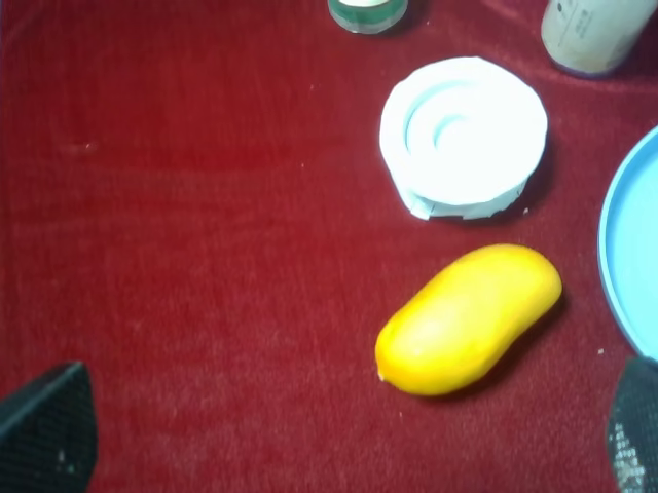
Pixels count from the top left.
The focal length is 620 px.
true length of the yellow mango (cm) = 11
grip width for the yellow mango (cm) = 6
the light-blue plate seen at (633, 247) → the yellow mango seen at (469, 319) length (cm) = 13
